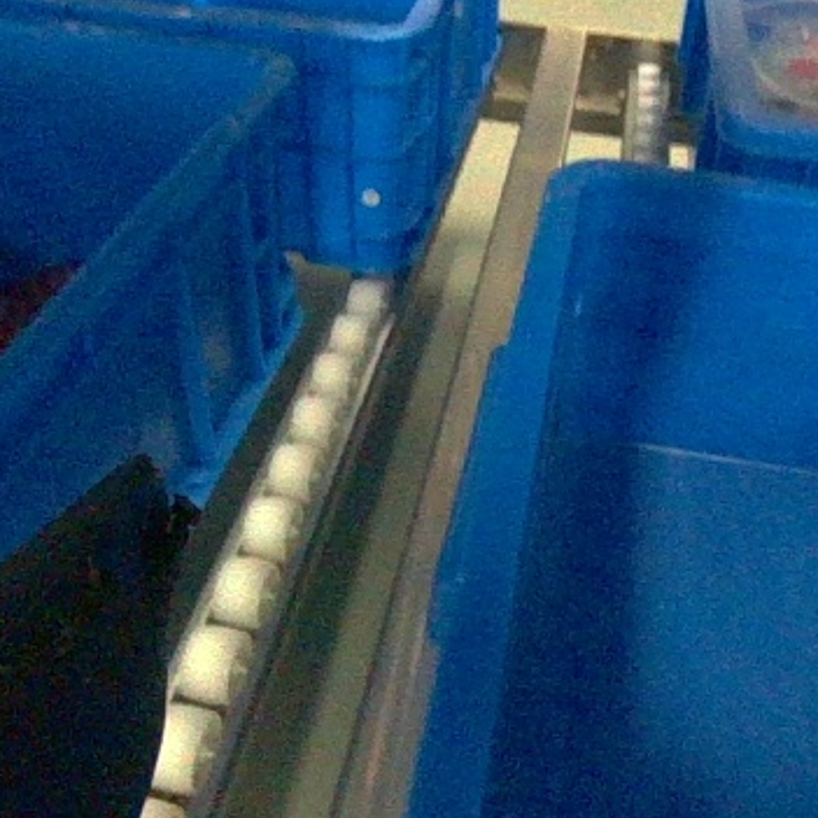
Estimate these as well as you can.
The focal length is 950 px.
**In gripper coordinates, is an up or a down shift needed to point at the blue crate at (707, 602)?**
down

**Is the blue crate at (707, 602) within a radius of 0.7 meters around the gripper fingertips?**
yes

